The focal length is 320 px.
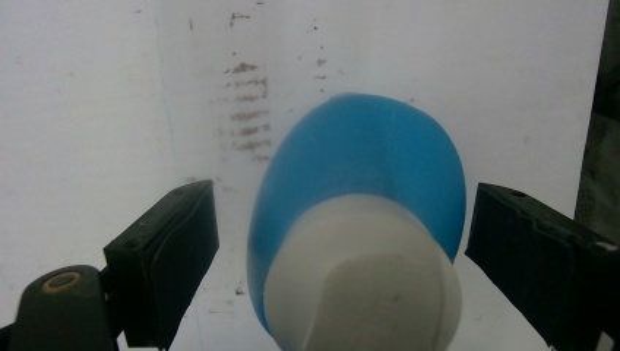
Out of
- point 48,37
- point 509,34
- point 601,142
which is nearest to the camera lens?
point 509,34

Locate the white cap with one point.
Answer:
(366,291)

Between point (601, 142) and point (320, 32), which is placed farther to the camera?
point (601, 142)

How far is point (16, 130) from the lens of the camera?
0.25 metres

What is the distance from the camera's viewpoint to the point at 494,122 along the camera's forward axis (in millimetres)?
222

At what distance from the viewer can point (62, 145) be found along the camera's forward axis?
252 mm

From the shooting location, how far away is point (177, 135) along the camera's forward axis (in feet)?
0.80

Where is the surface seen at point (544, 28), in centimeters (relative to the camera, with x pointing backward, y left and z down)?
(-20.7, -15.4, -9.7)

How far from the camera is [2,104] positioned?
249 millimetres

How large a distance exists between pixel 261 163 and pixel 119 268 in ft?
0.59

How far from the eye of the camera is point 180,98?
23.6 cm

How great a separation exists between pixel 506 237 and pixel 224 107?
0.20 m

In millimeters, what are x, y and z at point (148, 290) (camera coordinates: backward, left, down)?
(-63, 33, 23)

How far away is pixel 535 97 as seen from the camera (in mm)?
216

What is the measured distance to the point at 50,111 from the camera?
24.7 centimetres

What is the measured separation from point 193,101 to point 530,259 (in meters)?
0.23

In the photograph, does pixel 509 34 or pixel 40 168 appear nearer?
pixel 509 34

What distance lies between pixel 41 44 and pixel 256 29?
0.16 meters
